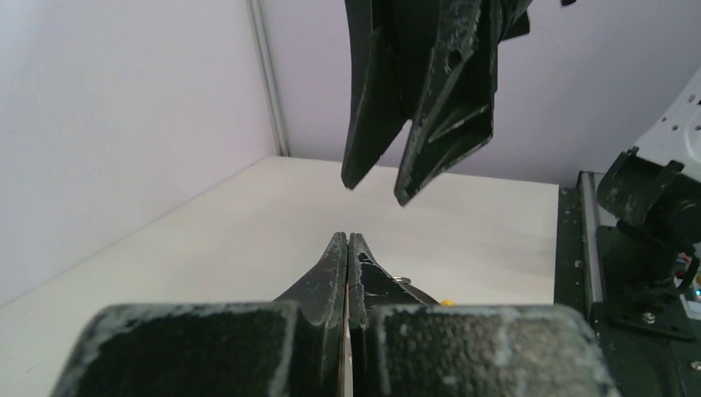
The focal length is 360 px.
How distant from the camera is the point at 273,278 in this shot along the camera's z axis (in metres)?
0.508

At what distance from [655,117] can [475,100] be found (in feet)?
1.973

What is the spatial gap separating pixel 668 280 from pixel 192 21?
0.879 metres

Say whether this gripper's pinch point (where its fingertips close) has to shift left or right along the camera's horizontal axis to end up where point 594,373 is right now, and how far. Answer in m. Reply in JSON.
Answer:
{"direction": "right", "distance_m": 0.023}

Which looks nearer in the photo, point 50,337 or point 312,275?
point 312,275

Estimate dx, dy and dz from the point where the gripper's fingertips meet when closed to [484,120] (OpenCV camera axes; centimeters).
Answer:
(8.2, -6.6, 6.6)

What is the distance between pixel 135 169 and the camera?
65.8 cm

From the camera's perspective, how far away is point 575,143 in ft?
2.218

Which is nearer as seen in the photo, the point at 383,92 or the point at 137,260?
the point at 383,92

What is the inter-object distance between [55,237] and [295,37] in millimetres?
630

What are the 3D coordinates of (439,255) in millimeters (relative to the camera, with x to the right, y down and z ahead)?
(124, 79, 515)

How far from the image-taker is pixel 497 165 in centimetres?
76.3

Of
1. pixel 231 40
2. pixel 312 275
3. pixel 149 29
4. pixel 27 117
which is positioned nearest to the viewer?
pixel 312 275

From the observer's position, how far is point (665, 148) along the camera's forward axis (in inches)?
14.02

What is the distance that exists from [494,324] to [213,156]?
85.2 centimetres

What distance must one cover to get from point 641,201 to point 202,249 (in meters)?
0.600

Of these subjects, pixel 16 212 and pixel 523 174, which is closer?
pixel 16 212

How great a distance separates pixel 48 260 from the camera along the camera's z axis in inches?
21.90

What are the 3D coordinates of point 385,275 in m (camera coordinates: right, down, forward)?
(0.009, 0.021, 0.100)

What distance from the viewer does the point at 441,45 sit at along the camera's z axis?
7.17 inches

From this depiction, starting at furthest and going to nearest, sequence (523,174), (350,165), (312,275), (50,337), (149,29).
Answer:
1. (523,174)
2. (149,29)
3. (50,337)
4. (350,165)
5. (312,275)

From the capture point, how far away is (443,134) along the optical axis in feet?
0.668

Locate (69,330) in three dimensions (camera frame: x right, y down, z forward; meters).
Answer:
(-0.365, 0.166, 0.454)

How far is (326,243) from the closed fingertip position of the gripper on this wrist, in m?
0.427

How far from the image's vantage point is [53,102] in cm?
53.4

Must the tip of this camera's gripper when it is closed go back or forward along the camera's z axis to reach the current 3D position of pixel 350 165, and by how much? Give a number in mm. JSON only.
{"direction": "forward", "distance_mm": 70}

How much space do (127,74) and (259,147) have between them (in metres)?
0.358
